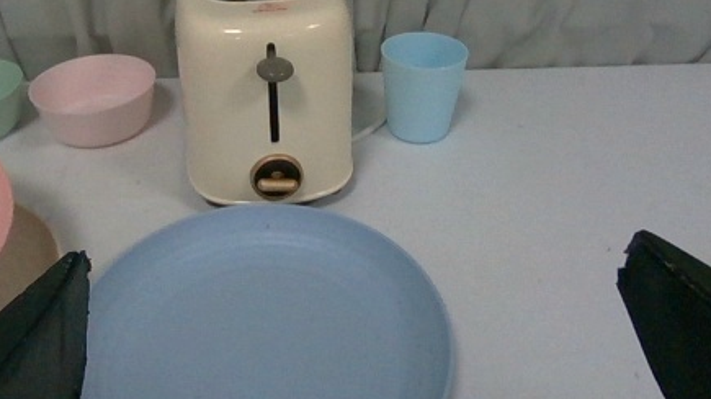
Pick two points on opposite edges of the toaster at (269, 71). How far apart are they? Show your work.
Real span ≈ 12.7 cm
Endpoints: (180, 71), (352, 71)
Span in the image = 352 - 180 = 172 px
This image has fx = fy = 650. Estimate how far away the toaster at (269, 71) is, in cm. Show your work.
Depth = focal length · real span / span in the image = 650 · 12.7 / 172 = 48.0 cm
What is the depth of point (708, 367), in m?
0.082
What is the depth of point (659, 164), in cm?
57.2
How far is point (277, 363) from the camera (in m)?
0.392
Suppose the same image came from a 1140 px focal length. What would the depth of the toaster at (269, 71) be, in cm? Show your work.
Depth = focal length · real span / span in the image = 1140 · 12.7 / 172 = 84.2 cm
